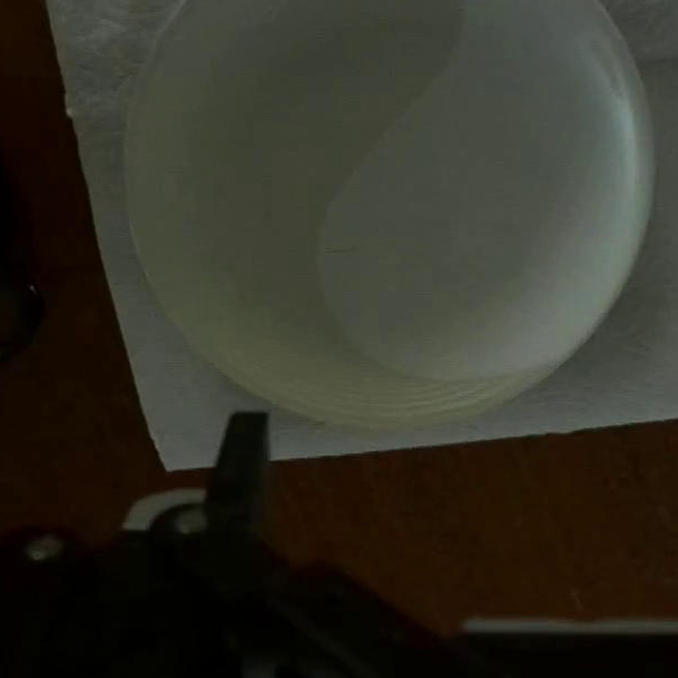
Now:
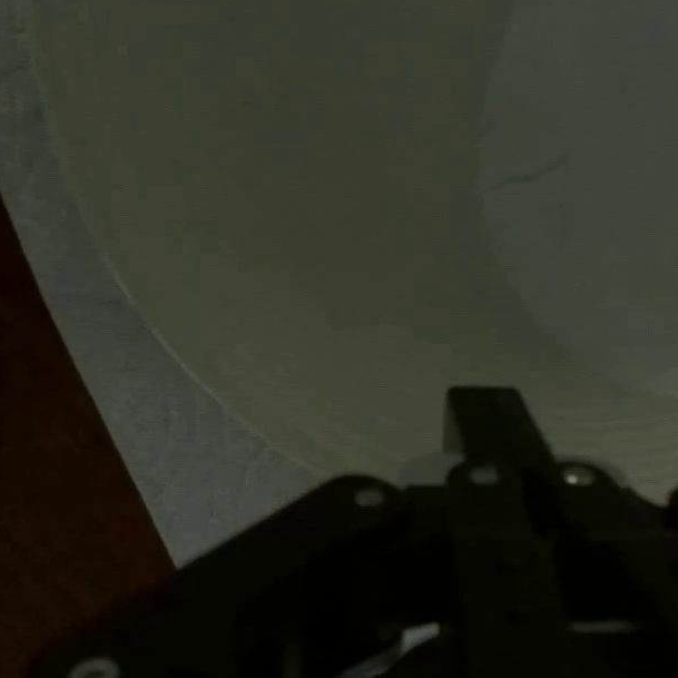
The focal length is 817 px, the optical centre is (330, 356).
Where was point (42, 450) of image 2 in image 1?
[81, 320]
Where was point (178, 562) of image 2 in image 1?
[139, 391]
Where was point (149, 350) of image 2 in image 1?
[147, 286]
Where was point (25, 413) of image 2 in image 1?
[76, 300]
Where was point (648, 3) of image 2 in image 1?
[410, 193]
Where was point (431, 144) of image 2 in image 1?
[301, 228]
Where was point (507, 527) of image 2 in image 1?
on the gripper
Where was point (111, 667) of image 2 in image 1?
on the gripper
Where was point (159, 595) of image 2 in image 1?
on the gripper
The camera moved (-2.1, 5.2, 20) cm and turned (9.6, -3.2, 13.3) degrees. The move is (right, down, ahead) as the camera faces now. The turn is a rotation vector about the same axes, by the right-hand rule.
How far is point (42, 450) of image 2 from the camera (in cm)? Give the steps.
Same point in image 1: (81, 320)
Lens distortion: small
Without the rotation = (81, 320) rotated by (-9.6, 3.2, -13.3) degrees = (141, 509)
Disparity in x = 141 - 42 = 99 px
Pixels from centre = 141 - 330 = -189 px
Depth = (focal length · move right - pixels from centre · move ahead) / disparity = (817 · (-2.1) - (-189) · 20) / 99 = (-1715.7 - (-3780)) / 99 = 2064.3 / 99 = 20.9 cm
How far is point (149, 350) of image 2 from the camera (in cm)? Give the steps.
Same point in image 1: (147, 286)
Lens distortion: small
Without the rotation = (147, 286) rotated by (-9.6, 3.2, -13.3) degrees = (198, 461)
Disparity in y = 461 - 350 = 111 px
Pixels from centre = 461 - 356 = 105 px
Depth = (focal length · move down - pixels from centre · move ahead) / disparity = (817 · 5.2 - 105 · 20) / 111 = (4248.4 - 2100) / 111 = 2148.4 / 111 = 19.4 cm
